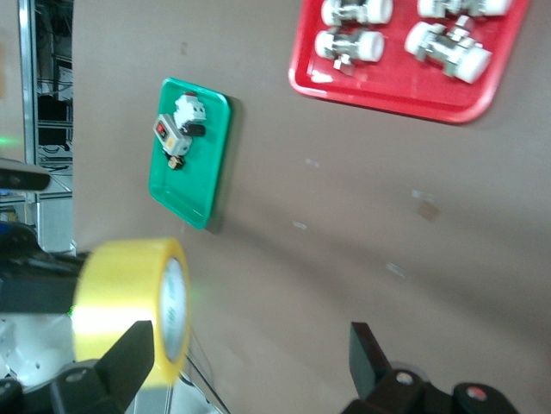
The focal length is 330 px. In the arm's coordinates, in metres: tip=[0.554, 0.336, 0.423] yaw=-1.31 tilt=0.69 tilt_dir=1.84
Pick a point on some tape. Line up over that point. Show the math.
Tape: pixel (133, 280)
Going straight down, the gripper lands at: (452, 218)
Offset right in the image ≈ -0.083 m
Offset up in the image ≈ 0.013 m (measured in the arm's xy plane; from this camera angle, the point appears below the landing spot)
Image right, in the arm's axes = (cos(yaw), sin(yaw)) = (cos(-1.31), sin(-1.31)) = (0.258, -0.966)
Image up, in the arm's axes = (-sin(yaw), cos(yaw)) = (0.966, 0.258)
Move = offset right × image right + offset up × image up = -0.083 × (0.258, -0.966) + 0.013 × (0.966, 0.258) = (-0.009, 0.084) m
Target = tip + move = (0.554, 0.336) + (-0.009, 0.084) = (0.545, 0.420) m
Distance to move = √((-0.009)² + 0.084²) = 0.084 m
Lined up to begin with (within 0.02 m)? 0.084 ≥ 0.02, so no
